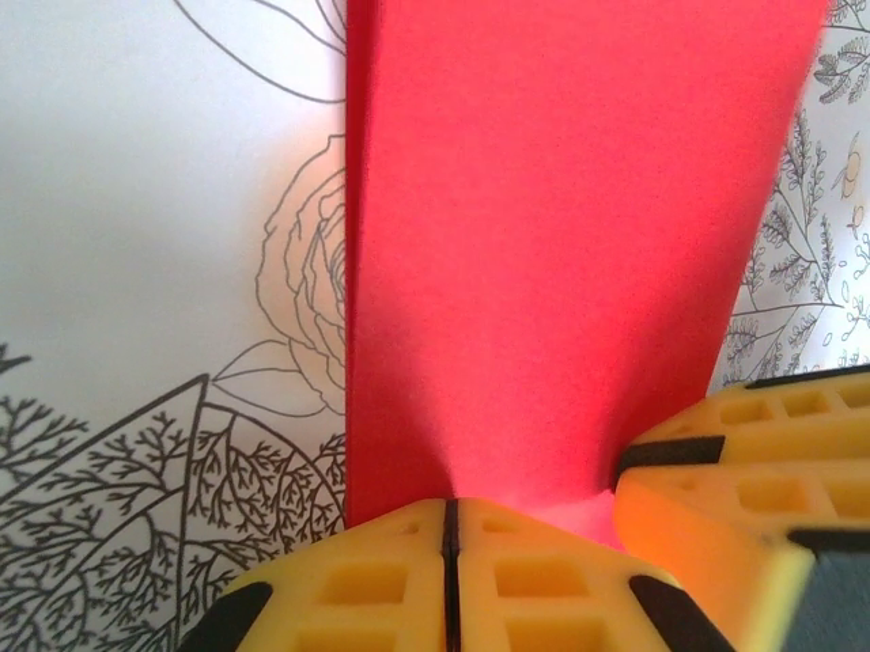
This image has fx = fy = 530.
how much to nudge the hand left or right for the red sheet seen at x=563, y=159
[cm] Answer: right by 1.9 cm
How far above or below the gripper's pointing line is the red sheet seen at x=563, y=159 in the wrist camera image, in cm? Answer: up by 5.8 cm
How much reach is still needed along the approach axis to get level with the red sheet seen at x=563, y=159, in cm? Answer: ~2.4 cm
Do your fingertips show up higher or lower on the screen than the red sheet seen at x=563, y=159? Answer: lower
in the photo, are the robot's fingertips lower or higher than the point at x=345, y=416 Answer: lower
